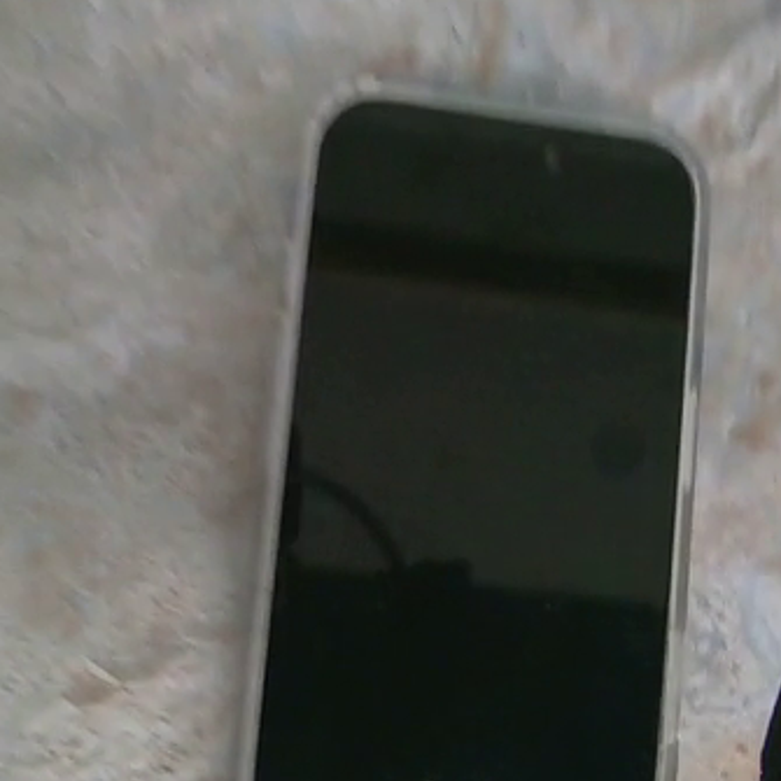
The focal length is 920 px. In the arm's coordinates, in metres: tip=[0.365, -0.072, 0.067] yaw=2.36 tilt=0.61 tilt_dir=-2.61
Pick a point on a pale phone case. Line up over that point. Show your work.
Pale phone case: pixel (276, 551)
Spot straight below the gripper: (269, 651)
Gap right in the image ≈ 0.001 m
Gap up in the image ≈ 0.016 m
Image right, in the arm's axes = (cos(yaw), sin(yaw)) = (cos(2.36), sin(2.36)) = (-0.710, 0.704)
Image up, in the arm's axes = (-sin(yaw), cos(yaw)) = (-0.704, -0.710)
Move = gap right · image right + gap up · image up = 0.001 · (-0.710, 0.704) + 0.016 · (-0.704, -0.710) = (-0.012, -0.011) m
Goal = tip + move = (0.365, -0.072) + (-0.012, -0.011) = (0.353, -0.083) m
Length of the move = √((-0.012)² + (-0.011)²) = 0.016 m
Lined up before moving (within 0.02 m)? 0.016 < 0.02, so yes
